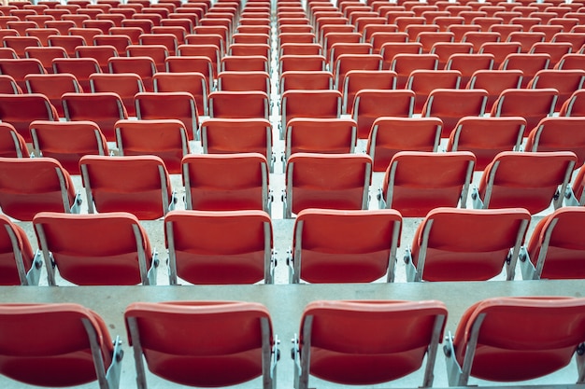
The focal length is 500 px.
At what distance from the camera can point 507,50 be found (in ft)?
18.5

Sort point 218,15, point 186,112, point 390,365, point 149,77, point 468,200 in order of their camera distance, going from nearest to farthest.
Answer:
point 390,365 < point 468,200 < point 186,112 < point 149,77 < point 218,15

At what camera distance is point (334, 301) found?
145 centimetres

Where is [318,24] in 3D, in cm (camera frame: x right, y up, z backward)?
(38, 248, -727)

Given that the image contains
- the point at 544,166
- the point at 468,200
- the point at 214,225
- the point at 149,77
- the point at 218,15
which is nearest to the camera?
the point at 214,225

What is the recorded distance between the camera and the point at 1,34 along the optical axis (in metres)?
6.60

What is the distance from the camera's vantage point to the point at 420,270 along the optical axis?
7.61 feet

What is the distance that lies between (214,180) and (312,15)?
6538 mm

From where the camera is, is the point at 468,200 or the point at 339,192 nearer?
the point at 339,192

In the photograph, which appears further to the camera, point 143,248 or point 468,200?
point 468,200

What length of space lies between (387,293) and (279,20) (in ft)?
19.2

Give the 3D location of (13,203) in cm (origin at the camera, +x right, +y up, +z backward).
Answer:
(-159, -5, -284)

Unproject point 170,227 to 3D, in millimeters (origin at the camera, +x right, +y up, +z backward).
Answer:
(-517, -139, -2113)

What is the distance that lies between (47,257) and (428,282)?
5.64 ft

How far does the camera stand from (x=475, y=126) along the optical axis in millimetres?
3256

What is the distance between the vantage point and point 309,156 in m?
2.57

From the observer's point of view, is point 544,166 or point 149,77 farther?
point 149,77

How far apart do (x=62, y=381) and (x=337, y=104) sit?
2.82 meters

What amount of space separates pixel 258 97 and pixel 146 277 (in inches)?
77.2

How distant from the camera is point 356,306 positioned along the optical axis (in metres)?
1.43

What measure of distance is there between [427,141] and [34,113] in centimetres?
297

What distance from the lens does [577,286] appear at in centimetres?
229

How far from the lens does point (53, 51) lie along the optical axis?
5.31 meters
